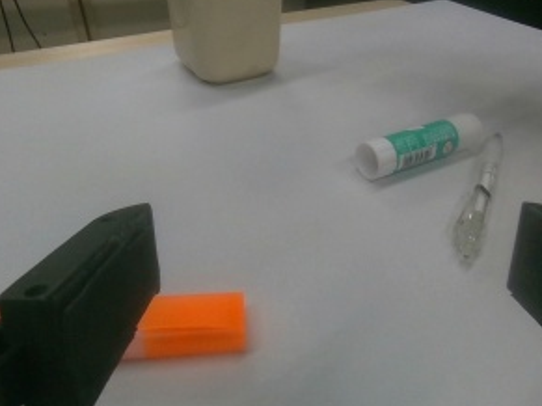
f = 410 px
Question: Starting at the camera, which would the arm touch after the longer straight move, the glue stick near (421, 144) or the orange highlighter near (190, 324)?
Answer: The glue stick.

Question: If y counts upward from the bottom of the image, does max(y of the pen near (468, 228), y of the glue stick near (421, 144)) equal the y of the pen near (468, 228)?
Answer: No.

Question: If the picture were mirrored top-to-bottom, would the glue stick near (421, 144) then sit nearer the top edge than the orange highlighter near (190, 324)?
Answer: No.

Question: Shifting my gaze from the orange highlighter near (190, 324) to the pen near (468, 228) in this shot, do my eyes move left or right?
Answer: Right.

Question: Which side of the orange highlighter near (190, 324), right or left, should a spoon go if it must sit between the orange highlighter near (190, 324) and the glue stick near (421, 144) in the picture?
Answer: Right.

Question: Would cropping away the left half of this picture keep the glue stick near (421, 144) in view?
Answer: Yes.

